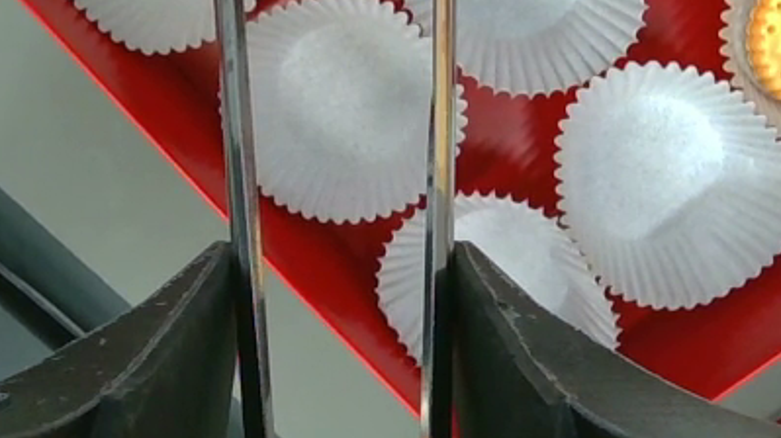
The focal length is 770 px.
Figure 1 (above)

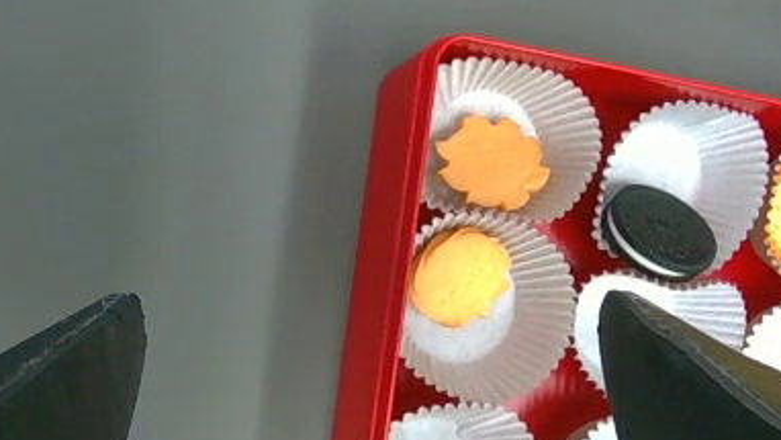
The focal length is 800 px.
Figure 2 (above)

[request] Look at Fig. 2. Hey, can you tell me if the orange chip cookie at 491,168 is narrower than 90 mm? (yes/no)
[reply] Yes
